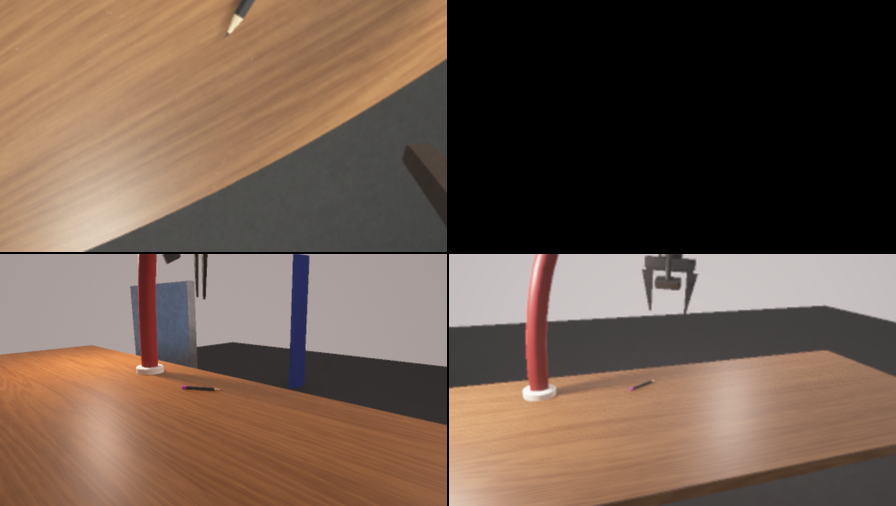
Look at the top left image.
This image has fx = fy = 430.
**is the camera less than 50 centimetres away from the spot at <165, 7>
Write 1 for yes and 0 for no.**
1

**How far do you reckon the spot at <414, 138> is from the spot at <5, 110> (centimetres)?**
131.2 centimetres

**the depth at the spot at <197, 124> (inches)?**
14.3 inches

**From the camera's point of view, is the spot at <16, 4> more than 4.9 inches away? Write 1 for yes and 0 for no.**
1

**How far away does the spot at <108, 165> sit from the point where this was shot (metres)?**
0.368 metres

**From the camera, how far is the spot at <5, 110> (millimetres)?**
323 millimetres

